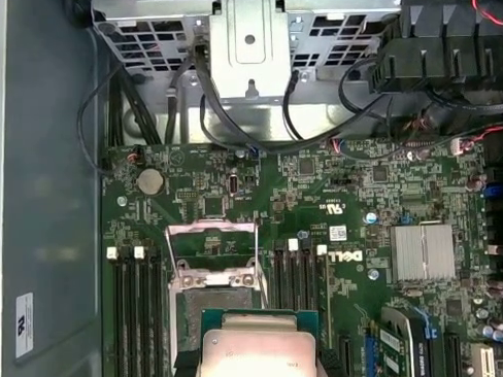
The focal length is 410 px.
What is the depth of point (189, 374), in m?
0.131
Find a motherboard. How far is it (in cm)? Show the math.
Pixel: (375, 245)
Edge pixels: (104, 263), (501, 290)
Apparent span = √((501 - 104)² + (290 - 263)²) = 398 px
Actual span ≈ 30.4 cm
Distance from the camera = focal length × actual span / apparent span = 410 × 30.4 / 398 = 31.3 cm
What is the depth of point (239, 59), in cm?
24.7
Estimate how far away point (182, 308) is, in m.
0.314
